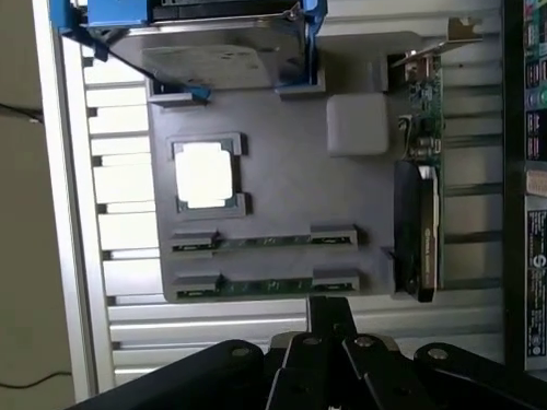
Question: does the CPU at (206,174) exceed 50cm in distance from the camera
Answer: no

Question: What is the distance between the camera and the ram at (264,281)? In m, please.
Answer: Roughly 0.352m.

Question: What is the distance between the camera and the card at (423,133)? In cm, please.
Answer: 26.8cm from the camera.

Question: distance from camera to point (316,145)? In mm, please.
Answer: I'd estimate 338mm.

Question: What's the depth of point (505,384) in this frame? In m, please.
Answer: Its depth is about 0.089m.

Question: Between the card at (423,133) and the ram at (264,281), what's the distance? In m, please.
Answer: About 0.170m apart.

